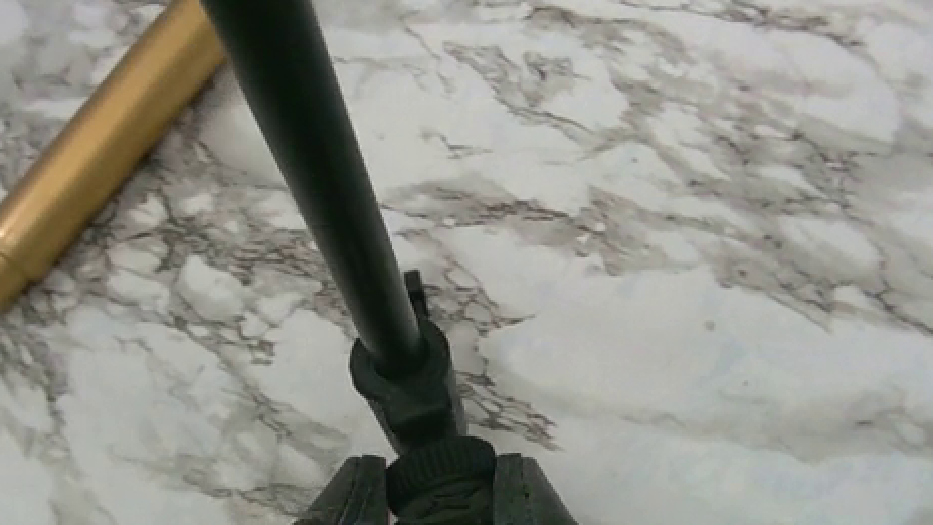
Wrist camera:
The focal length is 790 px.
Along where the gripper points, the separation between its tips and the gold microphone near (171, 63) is 26.7cm.
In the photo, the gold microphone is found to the left of the gripper.
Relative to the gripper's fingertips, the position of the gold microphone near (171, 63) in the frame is higher.
